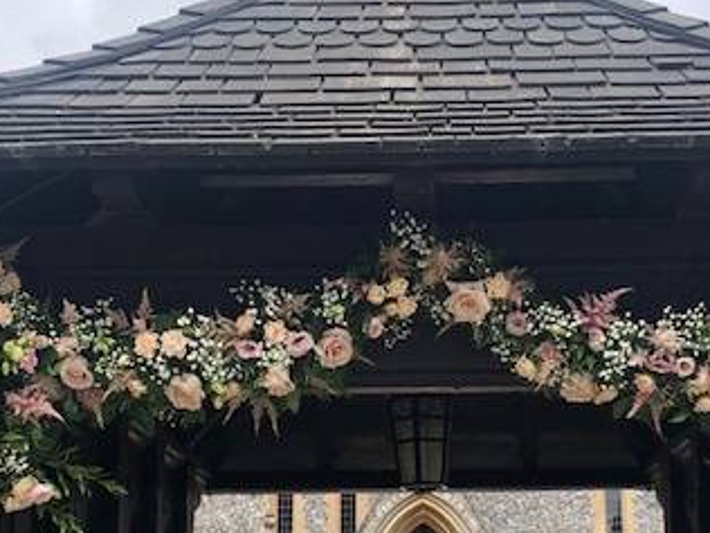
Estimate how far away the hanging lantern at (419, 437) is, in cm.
473.0
